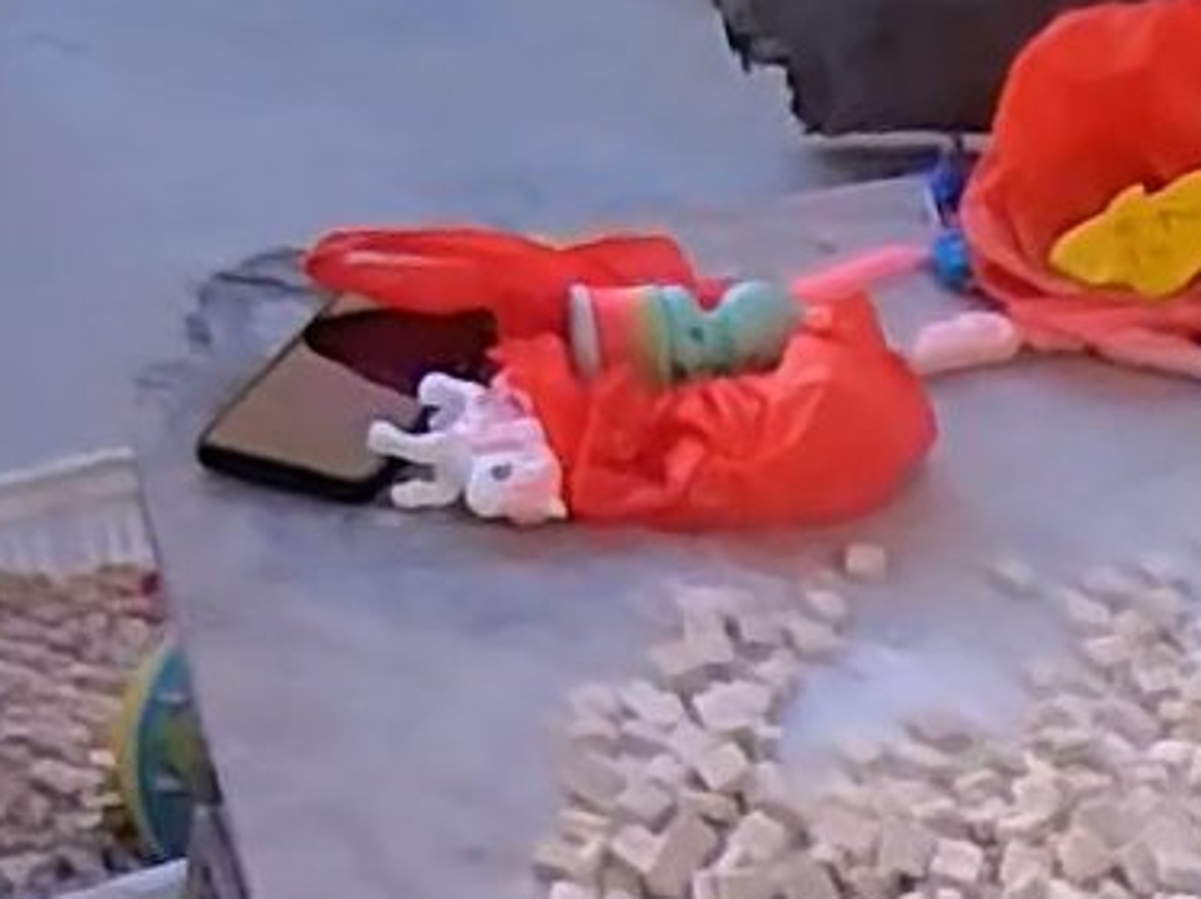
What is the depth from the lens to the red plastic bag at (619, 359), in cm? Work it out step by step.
Opposite edges: (372, 427), (932, 446)
True span across the view: about 24.5 cm
Span in the image = sqrt((932 - 372)^2 + (446 - 427)^2) = 560 px
Focal length: about 2110 px
Distance = focal length * true span / span in the image = 2110 * 24.5 / 560 = 92.3 cm
